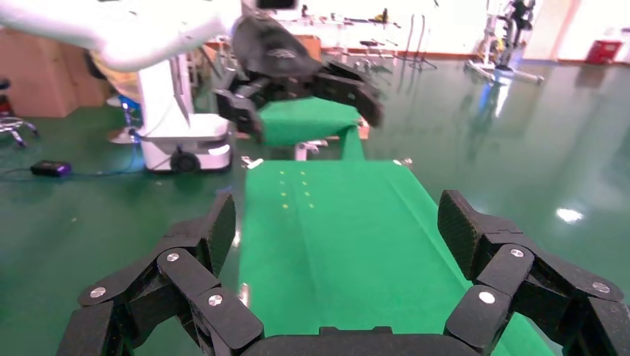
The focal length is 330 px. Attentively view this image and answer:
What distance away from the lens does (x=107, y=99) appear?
282.9 cm

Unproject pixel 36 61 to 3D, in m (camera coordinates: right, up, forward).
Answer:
(-2.057, 0.878, 2.349)

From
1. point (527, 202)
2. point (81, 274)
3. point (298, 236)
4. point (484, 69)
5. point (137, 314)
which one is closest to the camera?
point (137, 314)

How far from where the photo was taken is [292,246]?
0.769 m

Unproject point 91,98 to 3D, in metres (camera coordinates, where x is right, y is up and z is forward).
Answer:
(-1.947, 0.719, 2.764)

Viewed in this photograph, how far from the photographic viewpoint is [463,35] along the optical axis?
4.375 metres

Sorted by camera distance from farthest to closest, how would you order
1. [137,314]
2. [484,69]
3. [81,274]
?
1. [484,69]
2. [81,274]
3. [137,314]

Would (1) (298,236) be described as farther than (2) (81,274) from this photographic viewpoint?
No

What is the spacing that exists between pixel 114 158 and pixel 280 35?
2170 millimetres

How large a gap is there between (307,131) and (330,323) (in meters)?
1.014

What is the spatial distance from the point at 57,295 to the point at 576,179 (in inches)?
112.66

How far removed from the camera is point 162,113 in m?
1.813

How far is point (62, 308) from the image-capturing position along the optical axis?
1157mm

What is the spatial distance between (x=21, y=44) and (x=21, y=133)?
0.635 meters

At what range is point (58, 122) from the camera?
253.8 cm

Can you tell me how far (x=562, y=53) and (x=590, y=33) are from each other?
1.288 feet

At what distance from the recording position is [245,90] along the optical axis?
272mm

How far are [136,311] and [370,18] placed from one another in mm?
4420

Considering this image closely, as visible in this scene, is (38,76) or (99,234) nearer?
(99,234)

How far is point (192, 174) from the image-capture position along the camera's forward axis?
1.925 metres

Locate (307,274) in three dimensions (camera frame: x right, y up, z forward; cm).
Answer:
(-2.2, -20.1, 70.0)

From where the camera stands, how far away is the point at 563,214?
1.797m
